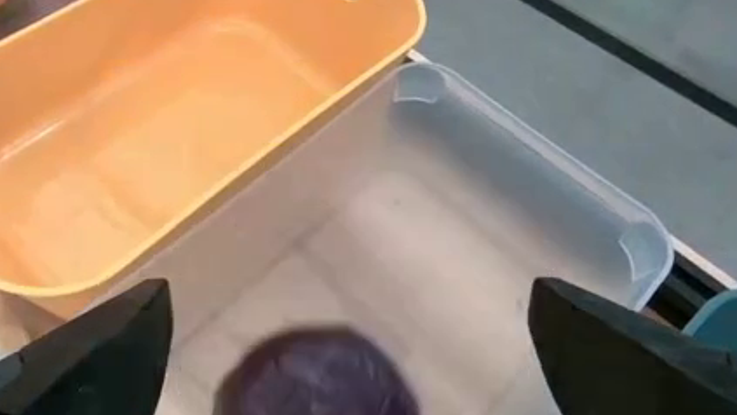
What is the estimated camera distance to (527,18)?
167.1 cm

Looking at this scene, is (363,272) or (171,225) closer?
(171,225)

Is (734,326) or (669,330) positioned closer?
(669,330)

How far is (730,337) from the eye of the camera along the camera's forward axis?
0.665 ft

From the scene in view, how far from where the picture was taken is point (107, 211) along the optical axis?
254 millimetres

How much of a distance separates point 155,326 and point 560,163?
18.9 cm

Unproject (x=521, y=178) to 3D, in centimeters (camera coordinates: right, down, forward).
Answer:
(6.6, -1.3, 25.8)

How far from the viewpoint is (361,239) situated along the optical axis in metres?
0.27

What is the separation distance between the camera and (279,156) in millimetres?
201

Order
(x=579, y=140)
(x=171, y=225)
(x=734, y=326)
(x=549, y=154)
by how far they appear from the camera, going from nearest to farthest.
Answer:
1. (x=171, y=225)
2. (x=734, y=326)
3. (x=549, y=154)
4. (x=579, y=140)

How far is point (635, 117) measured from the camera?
60.17 inches

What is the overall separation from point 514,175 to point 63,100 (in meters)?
0.22

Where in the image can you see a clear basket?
(520, 241)

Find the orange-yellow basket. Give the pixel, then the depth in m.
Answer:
[135,119], 0.282 m

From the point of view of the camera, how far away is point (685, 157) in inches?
58.31

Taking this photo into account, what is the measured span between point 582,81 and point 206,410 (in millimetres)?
1545

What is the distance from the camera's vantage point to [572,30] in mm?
1670

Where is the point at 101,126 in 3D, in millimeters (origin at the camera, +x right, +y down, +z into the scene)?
(-137, -42, 276)

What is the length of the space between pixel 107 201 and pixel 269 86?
0.349ft
